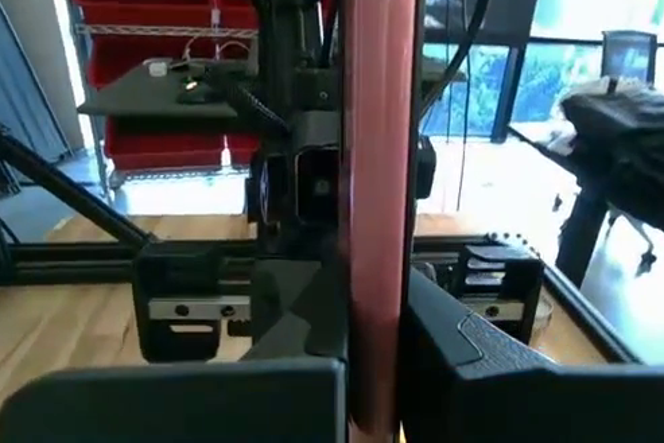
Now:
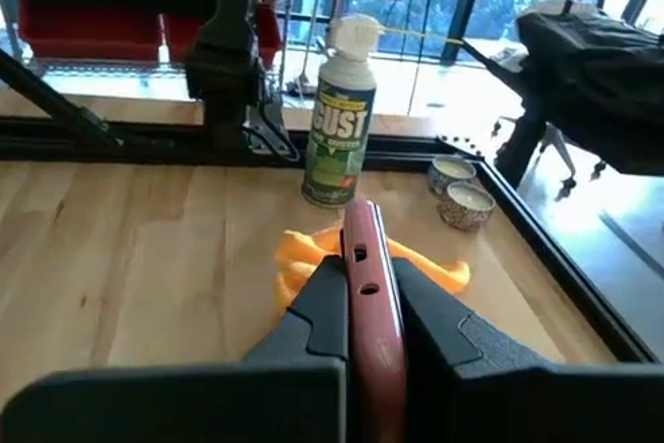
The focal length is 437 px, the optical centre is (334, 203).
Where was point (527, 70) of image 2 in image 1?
[578, 151]
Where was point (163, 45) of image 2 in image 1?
[225, 149]
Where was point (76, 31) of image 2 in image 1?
[151, 145]
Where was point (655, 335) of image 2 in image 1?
out of view
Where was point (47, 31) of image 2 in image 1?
[128, 148]
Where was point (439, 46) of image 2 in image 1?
[489, 122]
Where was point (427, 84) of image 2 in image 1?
[477, 163]
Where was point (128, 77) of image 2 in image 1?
[195, 180]
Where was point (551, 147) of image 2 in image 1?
[621, 218]
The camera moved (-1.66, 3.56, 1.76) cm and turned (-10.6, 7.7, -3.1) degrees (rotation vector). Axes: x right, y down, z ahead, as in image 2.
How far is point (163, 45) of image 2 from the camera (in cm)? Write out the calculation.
Same point in image 1: (225, 149)
Lens distortion: small
Without the rotation = (225, 149) rotated by (10.6, -7.7, 3.1) degrees = (159, 51)
Shift in y = 51 - 45 = 6 px, too small to triangulate
Depth ~ 198.1 cm
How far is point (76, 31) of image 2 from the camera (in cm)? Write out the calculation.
Same point in image 1: (151, 145)
Lens distortion: small
Without the rotation = (151, 145) rotated by (10.6, -7.7, 3.1) degrees = (73, 39)
Shift in y = 39 - 31 = 8 px, too small to triangulate
Depth ~ 182.7 cm
